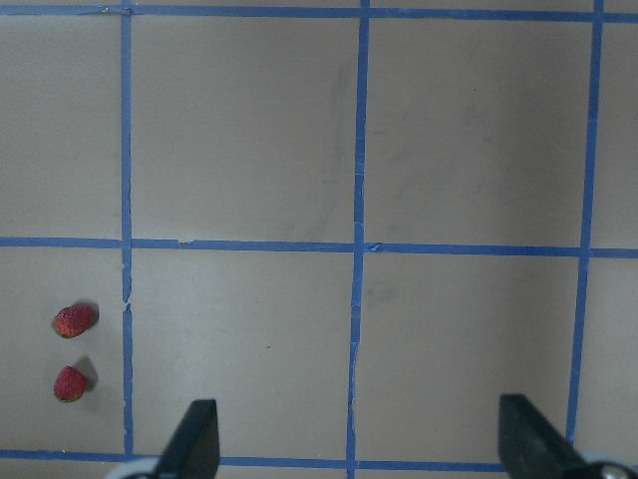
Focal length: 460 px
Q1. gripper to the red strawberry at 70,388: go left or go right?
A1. Should be left.

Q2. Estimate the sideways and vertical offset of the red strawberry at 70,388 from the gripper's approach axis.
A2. You'd move 27.0 centimetres to the left and 12.4 centimetres down.

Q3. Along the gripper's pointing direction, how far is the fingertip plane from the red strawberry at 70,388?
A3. Roughly 29.5 centimetres ahead of the tips.

